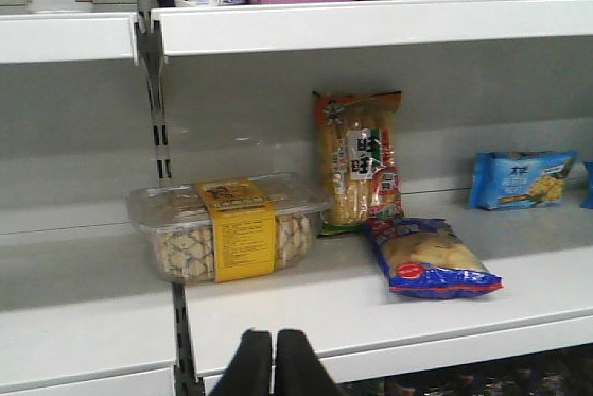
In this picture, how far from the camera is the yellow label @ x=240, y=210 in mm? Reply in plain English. 600 mm, roughly.
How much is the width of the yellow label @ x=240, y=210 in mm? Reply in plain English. Maybe 71 mm.
